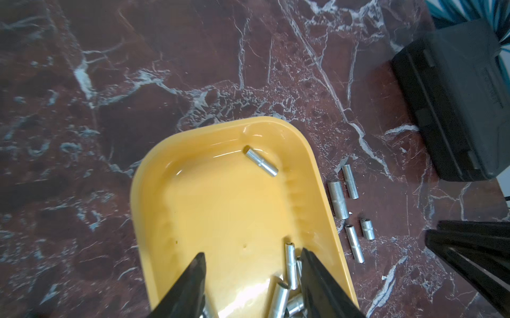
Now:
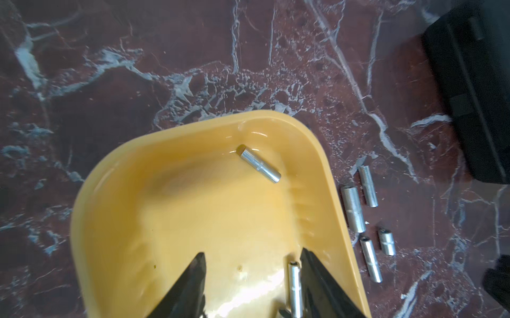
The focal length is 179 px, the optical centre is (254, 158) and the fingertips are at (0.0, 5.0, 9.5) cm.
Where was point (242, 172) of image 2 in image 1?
[247, 166]
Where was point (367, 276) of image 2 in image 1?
[351, 259]
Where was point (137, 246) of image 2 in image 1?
[164, 224]
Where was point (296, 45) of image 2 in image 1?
[289, 68]
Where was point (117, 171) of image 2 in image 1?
[154, 163]
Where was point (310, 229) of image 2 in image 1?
[302, 214]
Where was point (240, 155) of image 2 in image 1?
[245, 153]
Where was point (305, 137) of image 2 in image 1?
[297, 138]
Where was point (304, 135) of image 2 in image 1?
[296, 135]
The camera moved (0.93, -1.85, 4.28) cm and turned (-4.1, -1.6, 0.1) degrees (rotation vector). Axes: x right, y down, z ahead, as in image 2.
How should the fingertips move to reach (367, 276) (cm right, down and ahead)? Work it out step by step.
Match in image 1: (351, 259)
Lens distortion: small
Without the rotation = (351, 259) rotated by (4.1, 1.6, -0.1) degrees = (354, 244)
Disparity in y = 244 − 276 = -32 px
Pixels from centre = 244 − 158 = 86 px
Depth = (focal length × move down − pixels from centre × move ahead) / disparity = (179 × (-1.85) − 86 × 4.28) / (-32) = (-331.15 − 368.08) / (-32) = -699.23 / (-32) = 21.9 cm
Right of the camera ≈ 13.9 cm
Down from the camera ≈ 13.7 cm
From the fingertips = (right, down, depth) − fingertips = (13.9, 13.7, 21.9) − (0.0, 5.0, 9.5) = (13.9, 8.7, 12.4) cm
Would closing now pinch that exact spot? no
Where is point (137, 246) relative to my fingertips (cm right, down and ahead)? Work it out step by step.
Match in image 1: (164, 224)
Lens distortion: small
Without the rotation = (164, 224) rotated by (4.1, 1.6, -0.1) degrees = (172, 209)
Disparity in y = 209 − 246 = -37 px
Pixels from centre = 209 − 158 = 51 px
Depth = (focal length × move down − pixels from centre × move ahead) / disparity = (179 × (-1.85) − 51 × 4.28) / (-37) = (-331.15 − 218.28) / (-37) = -549.43 / (-37) = 14.8 cm
Right of the camera ≈ -9.7 cm
Down from the camera ≈ 6.9 cm
From the fingertips = (right, down, depth) − fingertips = (-9.7, 6.9, 14.8) − (0.0, 5.0, 9.5) = (-9.7, 1.9, 5.3) cm
Would closing now pinch that exact spot? no
